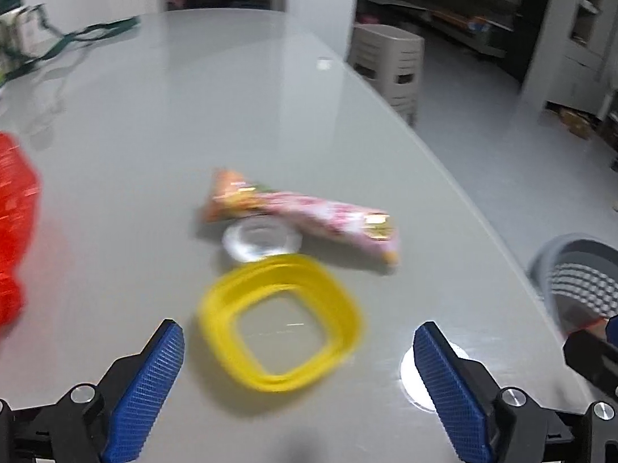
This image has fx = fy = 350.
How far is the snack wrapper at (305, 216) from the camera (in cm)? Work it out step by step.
Actual span: about 12.4 cm
Opposite edges: (211, 193), (398, 239)
Span in the image = sqrt((398 - 211)^2 + (239 - 193)^2) = 193 px
Distance = focal length * actual span / span in the image = 350 * 12.4 / 193 = 22.5 cm
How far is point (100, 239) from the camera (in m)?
0.216
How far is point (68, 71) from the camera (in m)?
0.466
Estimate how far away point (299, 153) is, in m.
0.305
